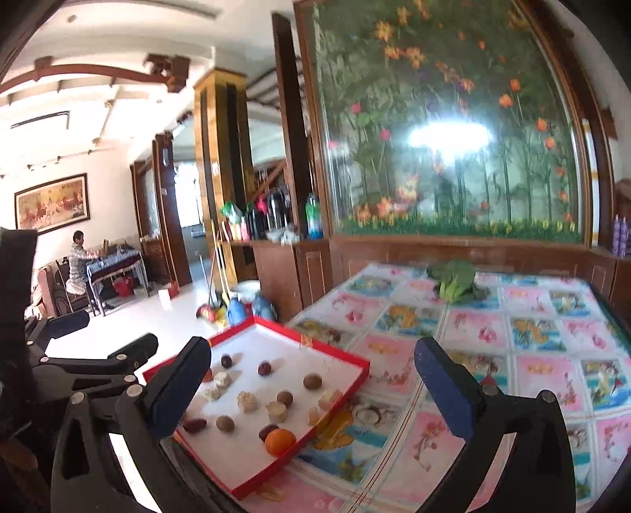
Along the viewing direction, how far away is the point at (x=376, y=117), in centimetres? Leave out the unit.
129.6
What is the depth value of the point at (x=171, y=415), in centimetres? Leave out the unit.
6.5
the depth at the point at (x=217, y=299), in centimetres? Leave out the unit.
237.5
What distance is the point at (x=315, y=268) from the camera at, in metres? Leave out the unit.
1.705
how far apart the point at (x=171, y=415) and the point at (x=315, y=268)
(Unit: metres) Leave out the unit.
1.643
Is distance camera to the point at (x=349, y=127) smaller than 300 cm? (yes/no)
Yes.
